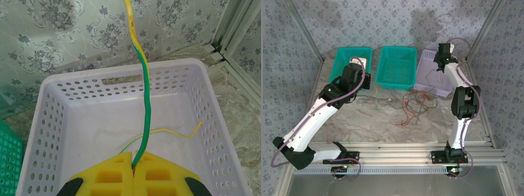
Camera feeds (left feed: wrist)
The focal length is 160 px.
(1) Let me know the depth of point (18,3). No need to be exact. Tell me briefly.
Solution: 19 centimeters, roughly.
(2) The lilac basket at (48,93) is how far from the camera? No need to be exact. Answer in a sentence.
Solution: The lilac basket at (48,93) sits about 26 centimeters away.
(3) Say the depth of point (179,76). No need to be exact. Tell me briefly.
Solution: Approximately 27 centimeters.
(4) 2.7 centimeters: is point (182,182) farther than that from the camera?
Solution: Yep
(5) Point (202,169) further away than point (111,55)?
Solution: Nope
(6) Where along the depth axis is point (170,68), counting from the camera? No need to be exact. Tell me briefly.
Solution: 25 centimeters from the camera.
